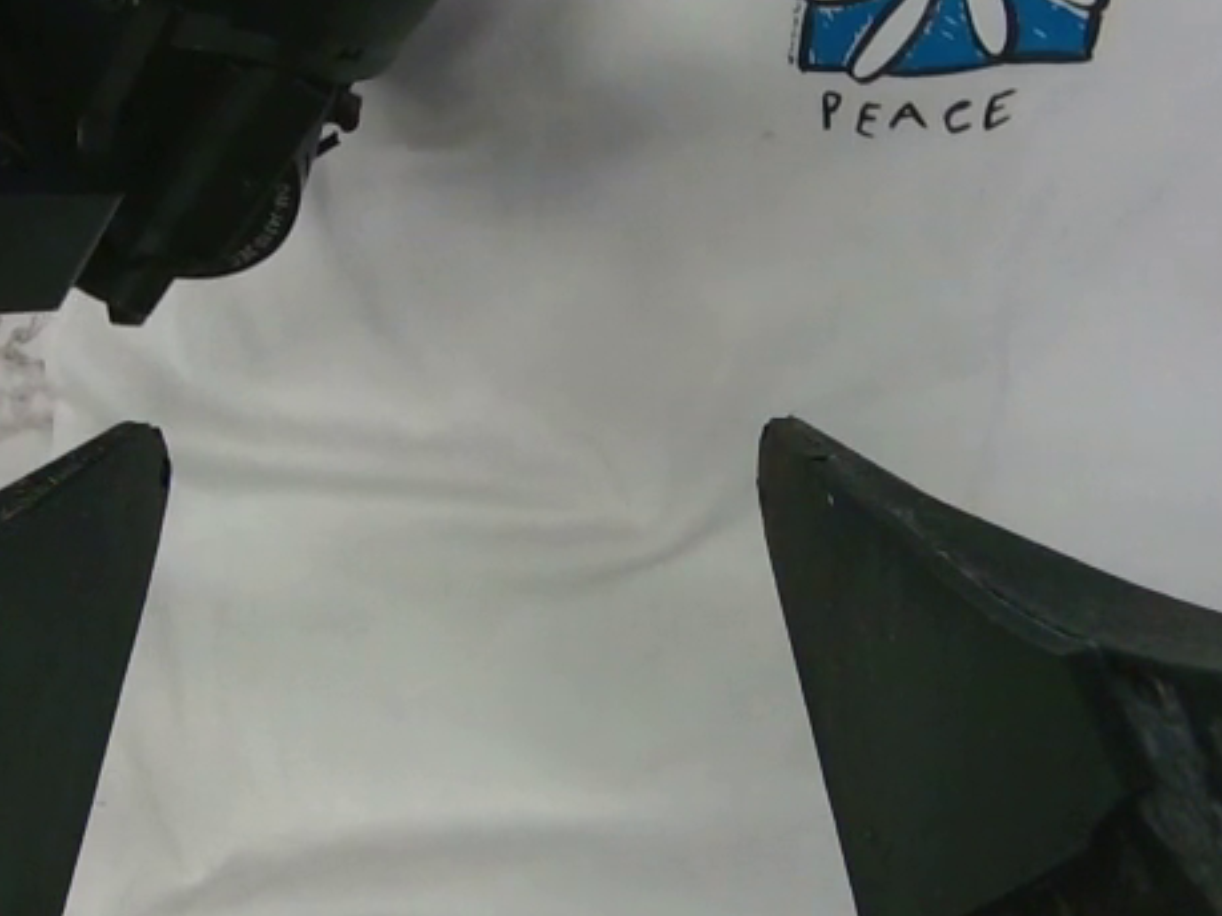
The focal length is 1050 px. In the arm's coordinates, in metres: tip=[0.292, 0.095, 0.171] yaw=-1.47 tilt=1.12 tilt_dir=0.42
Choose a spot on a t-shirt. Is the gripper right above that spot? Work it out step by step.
T-shirt: pixel (898, 113)
Where the gripper would land: (795, 453)
Error right in the image: about 0.034 m
Error up in the image: about 0.086 m
Image right, in the arm's axes = (cos(yaw), sin(yaw)) = (cos(-1.47), sin(-1.47)) = (0.101, -0.995)
Image up, in the arm's axes = (-sin(yaw), cos(yaw)) = (0.995, 0.101)
Move = error right * image right + error up * image up = 0.034 * (0.101, -0.995) + 0.086 * (0.995, 0.101) = (0.089, -0.025) m
New position = tip + move = (0.292, 0.095) + (0.089, -0.025) = (0.381, 0.070) m
Distance to move = sqrt(0.089^2 + (-0.025)^2) = 0.092 m
Lined up (within 0.02 m)? 0.092 >= 0.02, so no
